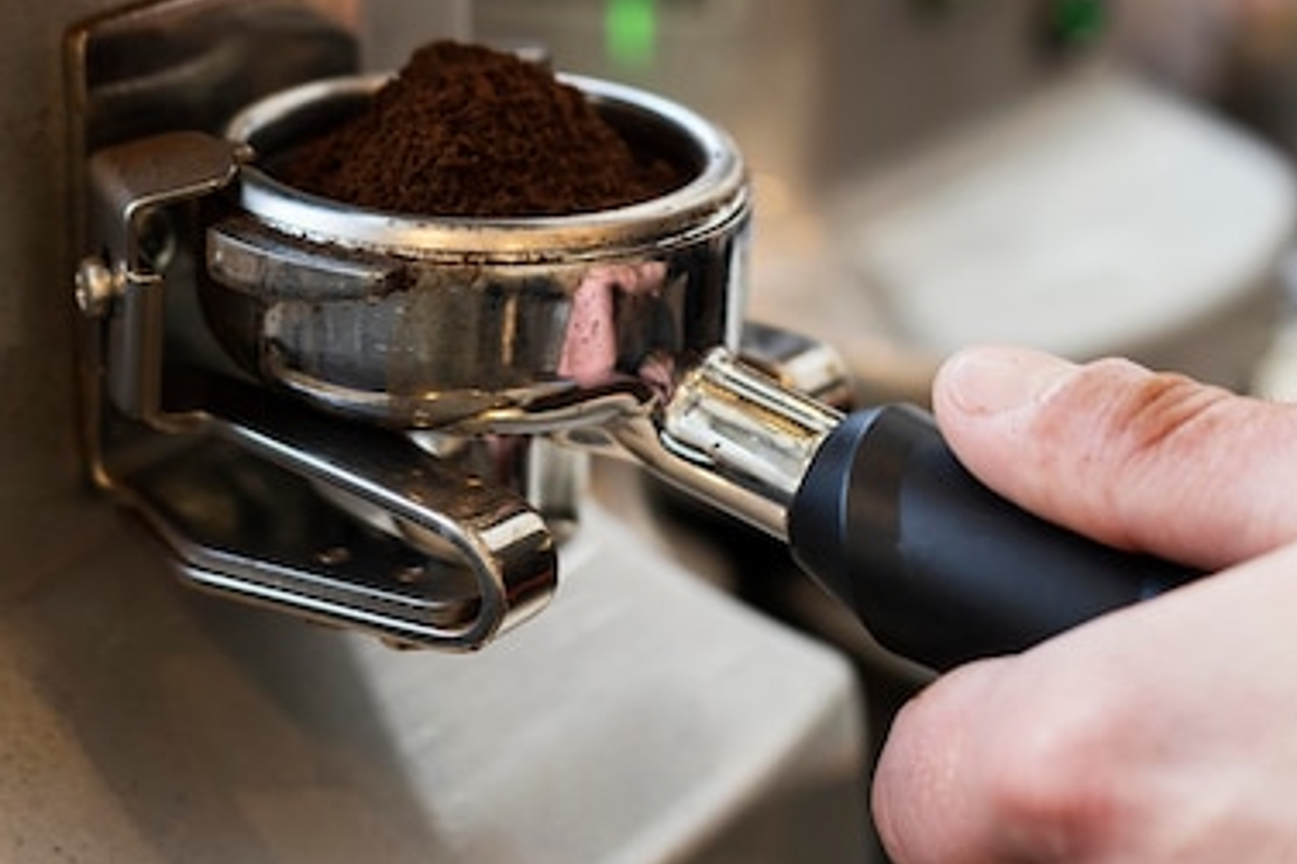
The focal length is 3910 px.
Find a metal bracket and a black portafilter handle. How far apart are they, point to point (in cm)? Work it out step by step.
Metal bracket: pixel (239, 432), depth ≈ 52.6 cm
Black portafilter handle: pixel (947, 549), depth ≈ 48.0 cm
Difference across the image ≈ 9.3 cm
Depth difference = 52.6 - 48.0 = 4.6 cm
Straight-line distance = sqrt(difference across the image^2 + depth difference^2) = sqrt(9.3^2 + 4.6^2) = 10.4 cm
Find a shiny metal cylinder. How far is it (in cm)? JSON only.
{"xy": [476, 277], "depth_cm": 49.6}
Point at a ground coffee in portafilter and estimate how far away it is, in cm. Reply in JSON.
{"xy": [476, 146], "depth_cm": 51.6}
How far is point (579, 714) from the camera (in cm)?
57.5
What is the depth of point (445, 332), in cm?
49.8
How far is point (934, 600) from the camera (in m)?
0.480
